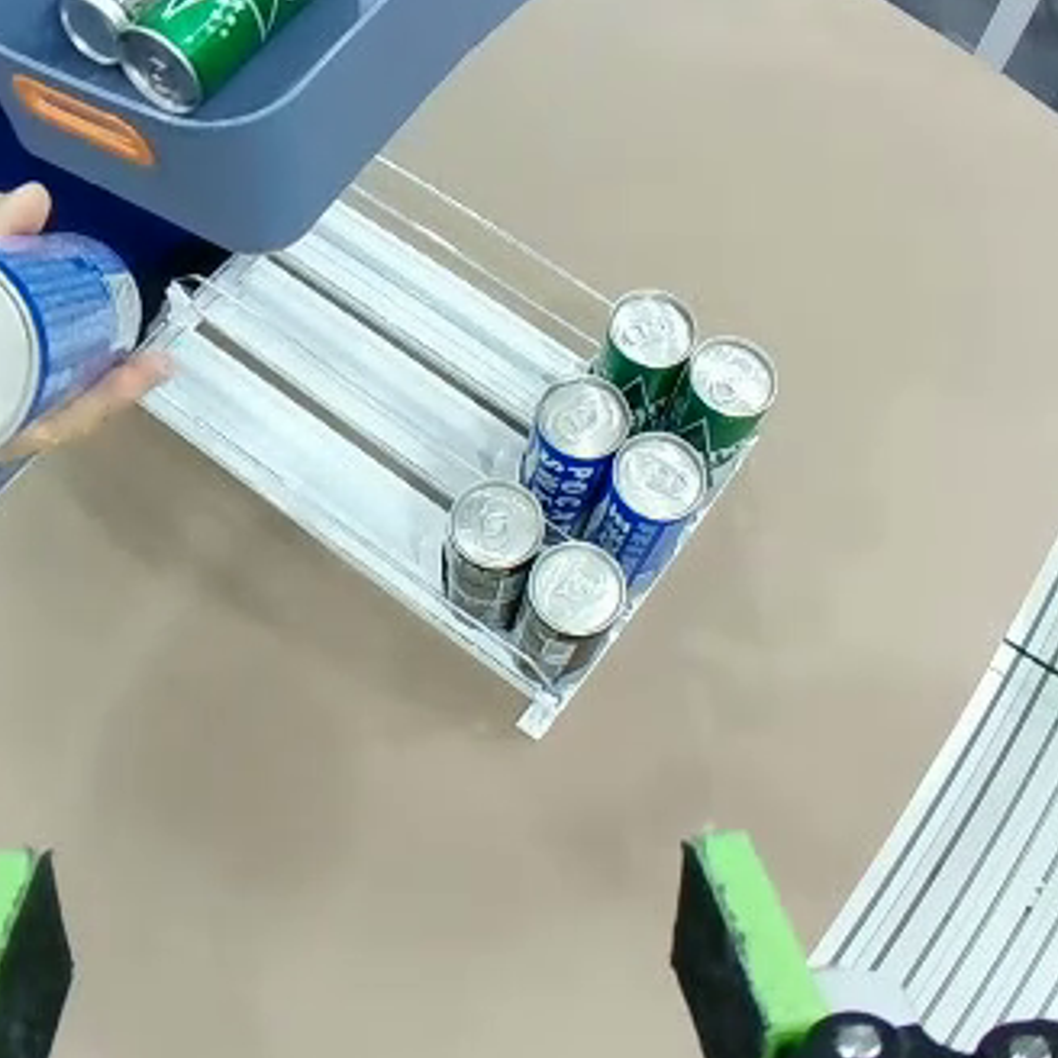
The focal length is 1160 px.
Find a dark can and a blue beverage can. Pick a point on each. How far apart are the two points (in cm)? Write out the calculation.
Dark can: at (491, 524), depth ~ 61.5 cm
Blue beverage can: at (659, 469), depth ~ 60.6 cm
Gap in the image plane ~ 9.4 cm
Depth gap = 61.5 - 60.6 = 0.9 cm
Total distance = sqrt(gap in the image plane**2 + depth gap**2) = sqrt(9.4**2 + 0.9**2) = 9.4 cm
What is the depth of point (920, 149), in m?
0.875
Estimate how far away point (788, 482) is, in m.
0.758
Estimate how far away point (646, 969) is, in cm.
63.9
